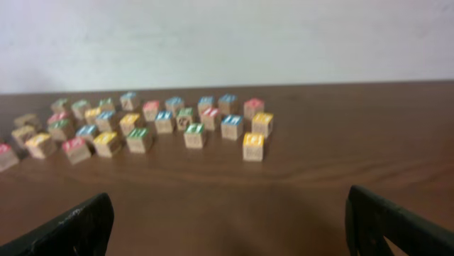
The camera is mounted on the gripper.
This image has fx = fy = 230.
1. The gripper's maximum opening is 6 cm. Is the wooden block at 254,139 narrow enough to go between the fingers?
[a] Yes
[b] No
[a] Yes
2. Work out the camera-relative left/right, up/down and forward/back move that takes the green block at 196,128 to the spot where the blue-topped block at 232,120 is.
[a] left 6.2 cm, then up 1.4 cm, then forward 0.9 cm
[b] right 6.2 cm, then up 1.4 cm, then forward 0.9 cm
[b] right 6.2 cm, then up 1.4 cm, then forward 0.9 cm
